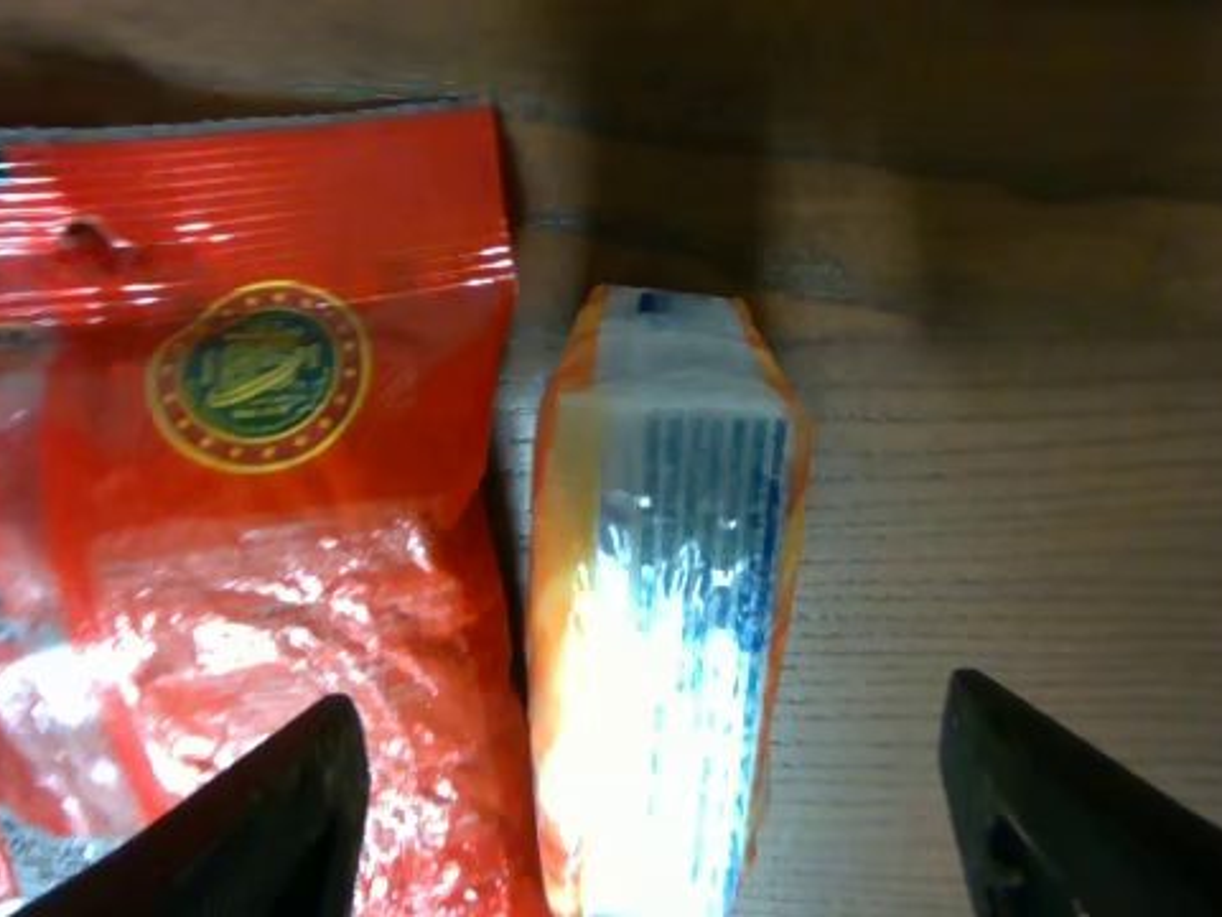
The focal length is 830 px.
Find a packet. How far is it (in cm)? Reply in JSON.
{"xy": [673, 449], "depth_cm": 8.4}
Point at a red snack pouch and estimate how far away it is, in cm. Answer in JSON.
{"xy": [159, 447], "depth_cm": 11.0}
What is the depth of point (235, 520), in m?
0.110
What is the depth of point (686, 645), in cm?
9.1
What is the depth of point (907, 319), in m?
0.130
